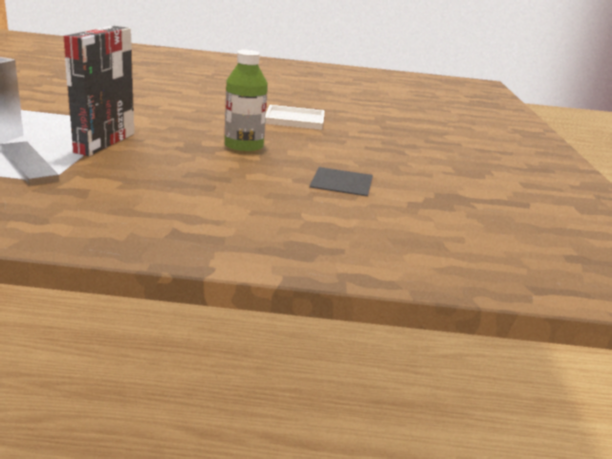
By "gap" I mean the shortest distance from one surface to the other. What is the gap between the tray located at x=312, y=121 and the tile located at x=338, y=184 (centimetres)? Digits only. 18.4
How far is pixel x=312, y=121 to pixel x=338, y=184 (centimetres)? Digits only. 24.4
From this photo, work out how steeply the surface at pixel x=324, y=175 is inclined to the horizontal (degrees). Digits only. 0
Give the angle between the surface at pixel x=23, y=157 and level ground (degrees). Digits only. 0
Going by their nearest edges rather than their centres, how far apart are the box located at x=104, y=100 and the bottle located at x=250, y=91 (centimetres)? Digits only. 12.9
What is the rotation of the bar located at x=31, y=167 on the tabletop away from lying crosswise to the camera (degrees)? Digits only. 53
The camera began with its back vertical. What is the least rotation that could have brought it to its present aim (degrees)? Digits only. 26
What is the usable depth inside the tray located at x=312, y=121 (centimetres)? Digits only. 0.8
